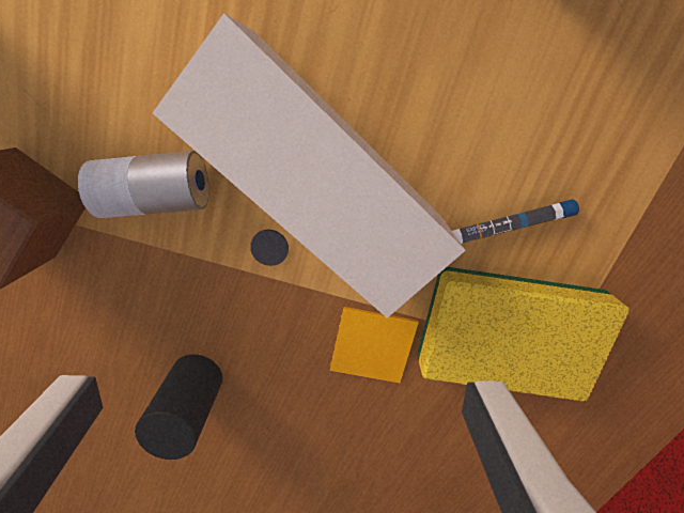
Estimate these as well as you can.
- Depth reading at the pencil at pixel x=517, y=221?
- 25.0 centimeters
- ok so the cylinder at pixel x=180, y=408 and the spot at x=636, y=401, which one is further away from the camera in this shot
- The spot at x=636, y=401
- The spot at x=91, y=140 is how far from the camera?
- 24.3 centimeters
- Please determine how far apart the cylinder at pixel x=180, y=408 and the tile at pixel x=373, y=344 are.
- 13.0 centimeters
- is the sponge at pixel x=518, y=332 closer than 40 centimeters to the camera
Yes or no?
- Yes
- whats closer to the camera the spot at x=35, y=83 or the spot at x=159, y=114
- The spot at x=159, y=114
